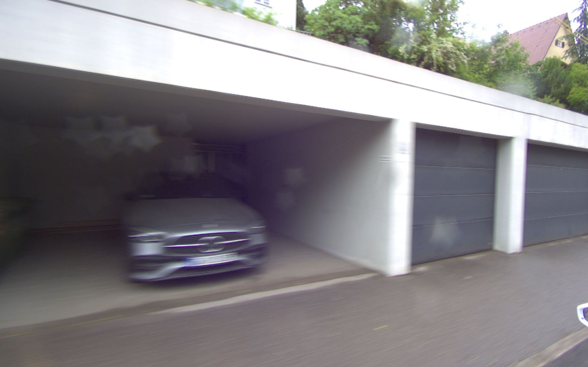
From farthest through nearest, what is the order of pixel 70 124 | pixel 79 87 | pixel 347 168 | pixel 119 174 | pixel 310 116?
pixel 119 174 → pixel 70 124 → pixel 310 116 → pixel 347 168 → pixel 79 87

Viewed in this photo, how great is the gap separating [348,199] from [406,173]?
1.08 metres

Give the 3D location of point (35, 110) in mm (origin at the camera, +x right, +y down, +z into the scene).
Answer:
(-4500, -1225, 5358)

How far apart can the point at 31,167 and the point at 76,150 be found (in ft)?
2.92

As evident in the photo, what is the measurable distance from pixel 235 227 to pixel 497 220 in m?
5.54

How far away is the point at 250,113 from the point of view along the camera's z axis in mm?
5413

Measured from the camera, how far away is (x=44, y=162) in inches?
270

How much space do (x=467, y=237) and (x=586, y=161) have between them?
246 inches

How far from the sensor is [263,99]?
3.50 metres

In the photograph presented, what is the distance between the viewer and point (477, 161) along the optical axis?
604 cm

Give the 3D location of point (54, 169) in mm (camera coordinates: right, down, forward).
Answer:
(-5394, -309, 6917)

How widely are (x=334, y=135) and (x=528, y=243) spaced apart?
536 centimetres

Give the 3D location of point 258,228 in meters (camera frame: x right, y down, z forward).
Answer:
(-0.50, 0.60, 4.27)

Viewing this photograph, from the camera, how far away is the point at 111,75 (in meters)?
2.79

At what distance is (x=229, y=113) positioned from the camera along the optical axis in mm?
5502

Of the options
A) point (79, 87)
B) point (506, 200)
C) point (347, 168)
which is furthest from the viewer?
point (506, 200)

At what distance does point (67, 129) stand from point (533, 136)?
10.5 meters

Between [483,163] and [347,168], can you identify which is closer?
[347,168]

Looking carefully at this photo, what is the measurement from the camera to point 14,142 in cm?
650

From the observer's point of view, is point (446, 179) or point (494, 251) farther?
point (494, 251)

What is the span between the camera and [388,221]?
4430 millimetres

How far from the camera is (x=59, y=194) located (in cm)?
698

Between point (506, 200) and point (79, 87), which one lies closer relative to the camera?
point (79, 87)
